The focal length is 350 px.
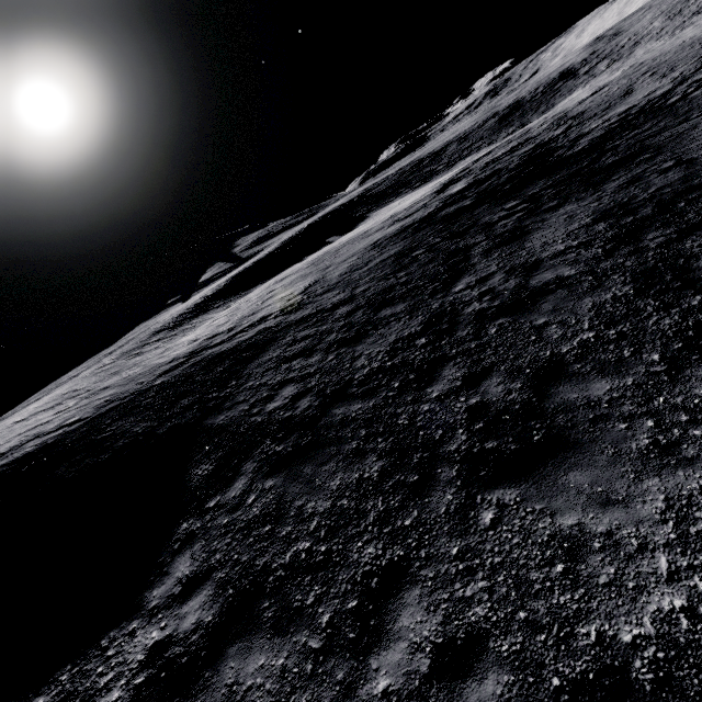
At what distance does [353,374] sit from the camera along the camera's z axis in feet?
27.2

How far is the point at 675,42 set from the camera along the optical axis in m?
22.7

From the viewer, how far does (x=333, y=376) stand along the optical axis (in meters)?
8.59

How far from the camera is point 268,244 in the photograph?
55.3 metres

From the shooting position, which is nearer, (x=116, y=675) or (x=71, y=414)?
(x=116, y=675)

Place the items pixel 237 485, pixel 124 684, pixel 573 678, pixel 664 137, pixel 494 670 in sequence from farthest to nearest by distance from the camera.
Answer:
pixel 664 137 > pixel 237 485 > pixel 124 684 > pixel 494 670 > pixel 573 678

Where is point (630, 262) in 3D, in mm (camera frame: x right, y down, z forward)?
(5844, -1848, 7348)

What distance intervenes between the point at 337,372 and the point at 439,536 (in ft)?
15.9

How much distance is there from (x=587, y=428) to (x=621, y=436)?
375 mm

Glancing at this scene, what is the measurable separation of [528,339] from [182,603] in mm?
7356

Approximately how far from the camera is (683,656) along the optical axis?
9.35 ft

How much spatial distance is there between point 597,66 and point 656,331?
4716cm

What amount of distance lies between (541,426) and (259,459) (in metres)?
5.31

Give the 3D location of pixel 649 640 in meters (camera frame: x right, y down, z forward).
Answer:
(2.55, 2.47, 3.00)

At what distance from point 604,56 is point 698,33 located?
70.2 ft

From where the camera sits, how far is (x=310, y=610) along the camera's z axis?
14.5 ft

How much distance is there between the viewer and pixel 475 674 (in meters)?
3.30

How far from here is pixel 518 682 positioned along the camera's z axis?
3137 millimetres

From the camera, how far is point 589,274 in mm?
7598

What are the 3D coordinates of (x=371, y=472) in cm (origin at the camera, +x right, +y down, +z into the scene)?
(33, 198, 574)

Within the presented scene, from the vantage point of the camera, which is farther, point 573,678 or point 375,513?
point 375,513

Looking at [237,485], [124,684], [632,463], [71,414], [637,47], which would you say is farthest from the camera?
[637,47]

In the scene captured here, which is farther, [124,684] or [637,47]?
[637,47]
